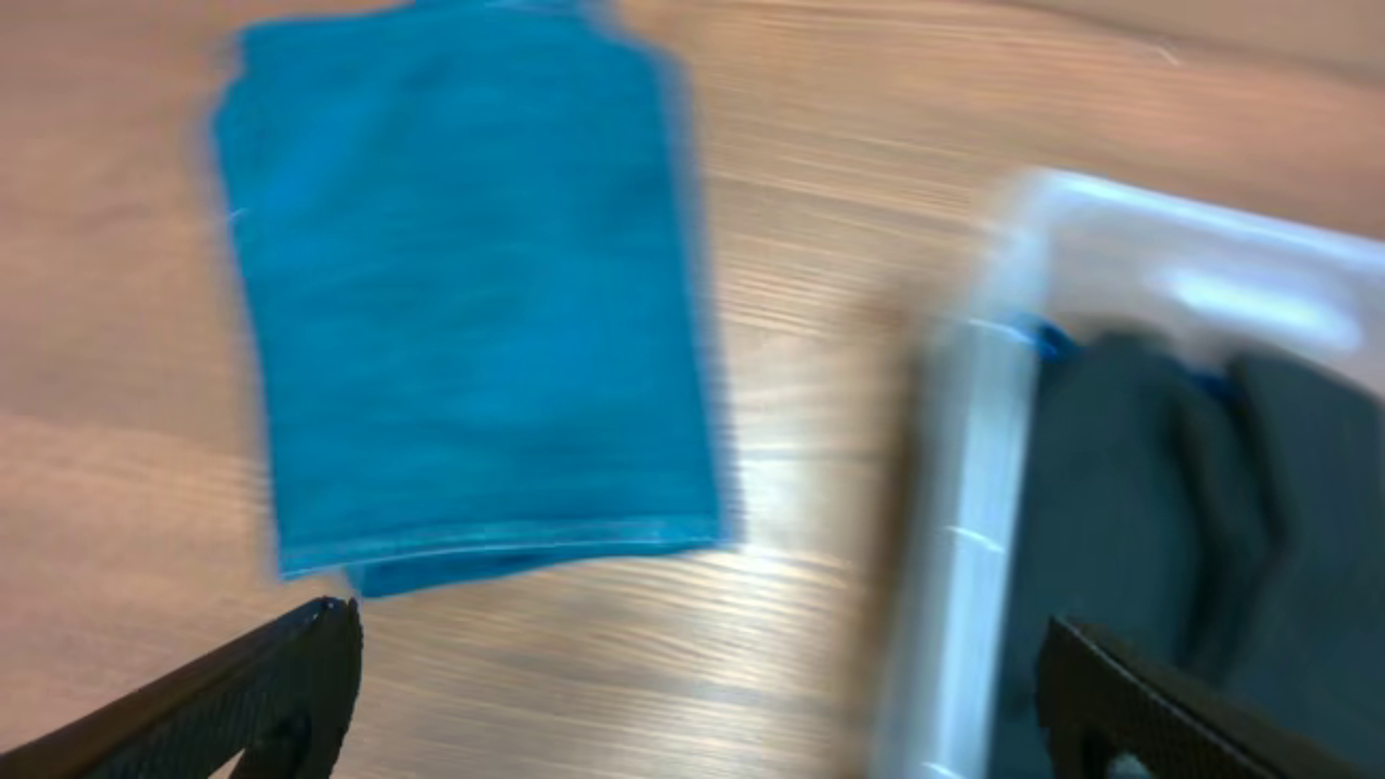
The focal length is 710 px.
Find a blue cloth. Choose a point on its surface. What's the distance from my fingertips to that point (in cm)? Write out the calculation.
Where the fingertips would meet: at (689, 640), depth ≈ 9.5 cm
Blue cloth: at (459, 187), depth ≈ 34.4 cm
Ahead = object depth - fingertip depth = 34.4 - 9.5 = 24.9 cm
Right of the fingertips ≈ -11.5 cm
Down from the fingertips ≈ -13.4 cm
Total distance = √(ahead² + right² + down²) = √(24.9² + (-11.5)² + (-13.4)²) = 30.5 cm
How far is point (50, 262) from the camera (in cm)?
37.8
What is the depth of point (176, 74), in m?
0.407
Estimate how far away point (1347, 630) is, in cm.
29.3
